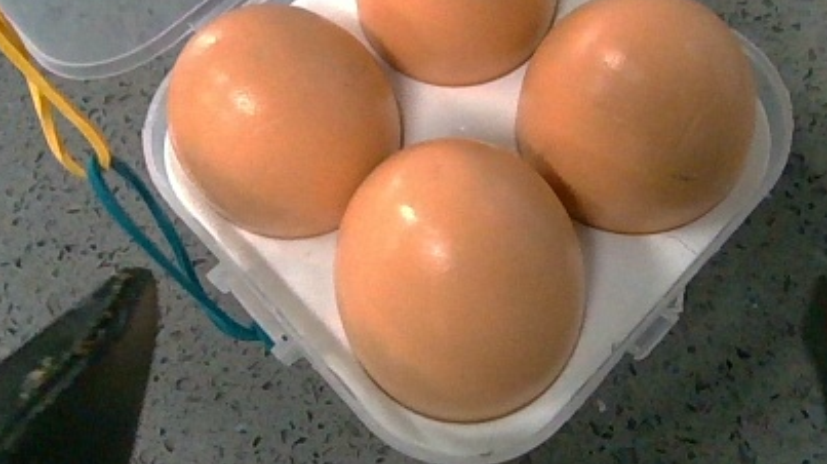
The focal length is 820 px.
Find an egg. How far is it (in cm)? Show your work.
Position in the image: (282, 107)
Opposite edges: (211, 201), (342, 30)
Apparent size = sqrt((342 - 211)^2 + (201 - 30)^2) = 215 px
Physical size: about 3.9 cm
Depth = focal length * physical size / apparent size = 820 * 3.9 / 215 = 14.9 cm
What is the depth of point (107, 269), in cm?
18.7
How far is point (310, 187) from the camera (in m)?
0.142
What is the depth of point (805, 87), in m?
0.194
